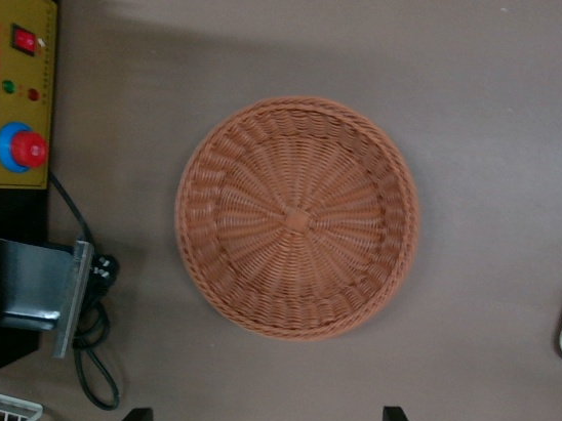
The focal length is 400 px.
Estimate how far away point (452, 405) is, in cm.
55.7
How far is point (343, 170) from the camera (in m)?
0.51
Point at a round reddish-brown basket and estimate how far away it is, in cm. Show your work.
Pixel: (297, 202)
Edges: (297, 97), (297, 339)
Span in the image = 339 - 97 = 242 px
Actual span ≈ 29.3 cm
Distance = focal length · actual span / span in the image = 400 · 29.3 / 242 = 48.4 cm
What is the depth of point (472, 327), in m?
0.54
